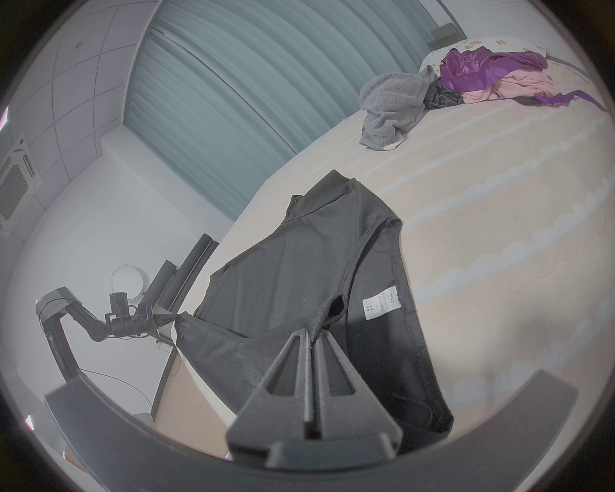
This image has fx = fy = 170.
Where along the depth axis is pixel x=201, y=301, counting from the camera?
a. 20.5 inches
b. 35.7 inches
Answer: a. 20.5 inches
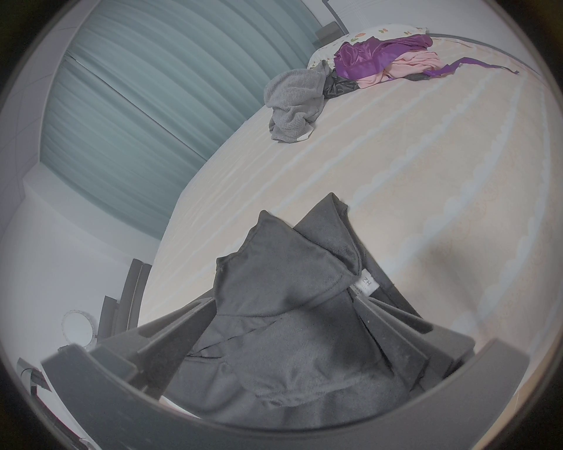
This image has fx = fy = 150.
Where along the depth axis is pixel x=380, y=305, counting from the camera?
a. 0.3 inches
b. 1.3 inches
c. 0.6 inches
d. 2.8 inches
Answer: d. 2.8 inches
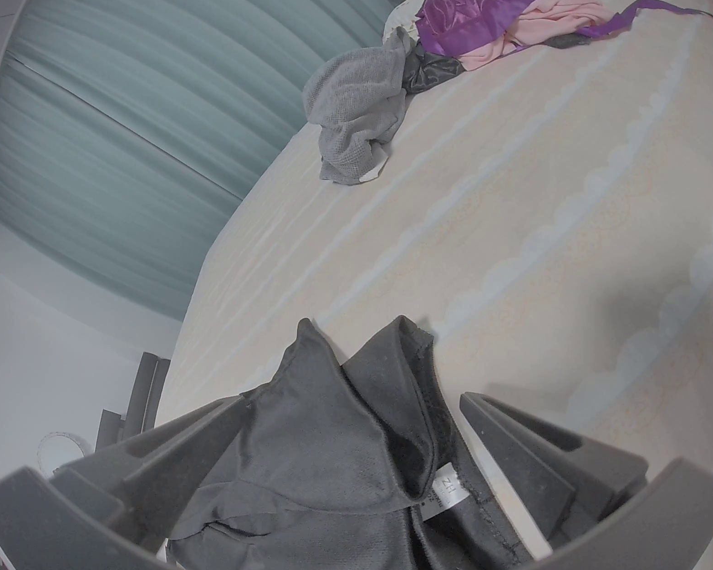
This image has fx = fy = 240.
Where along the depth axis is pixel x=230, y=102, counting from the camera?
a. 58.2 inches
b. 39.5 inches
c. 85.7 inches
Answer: b. 39.5 inches
